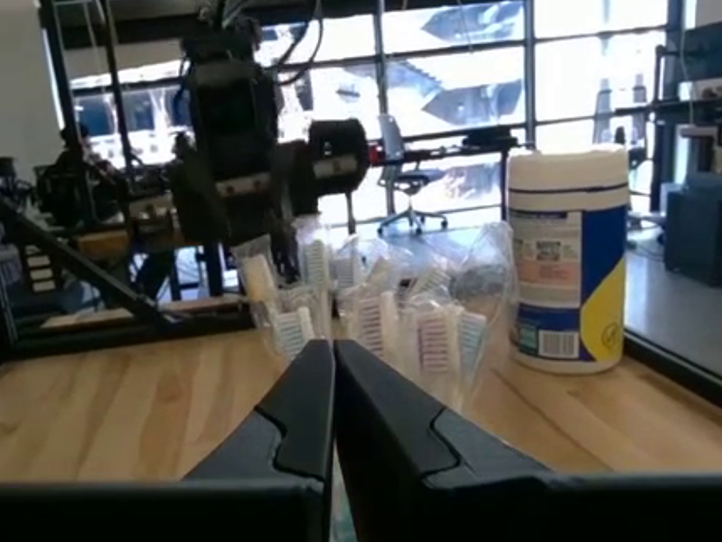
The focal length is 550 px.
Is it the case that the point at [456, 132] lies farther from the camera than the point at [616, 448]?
Yes
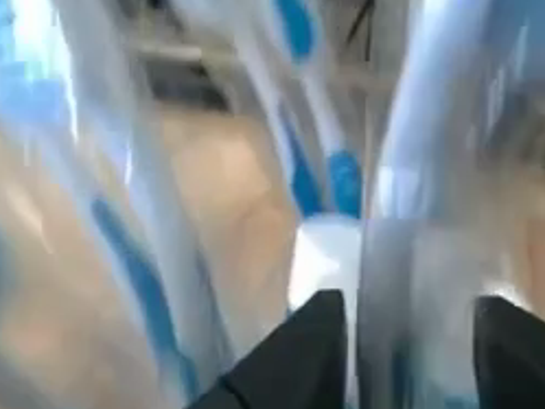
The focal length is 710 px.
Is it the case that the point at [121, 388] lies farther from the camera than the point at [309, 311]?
Yes
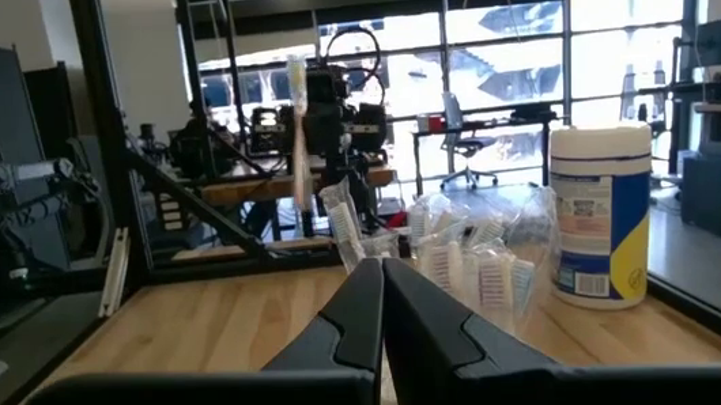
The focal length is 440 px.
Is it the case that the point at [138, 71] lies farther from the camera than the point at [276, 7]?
No
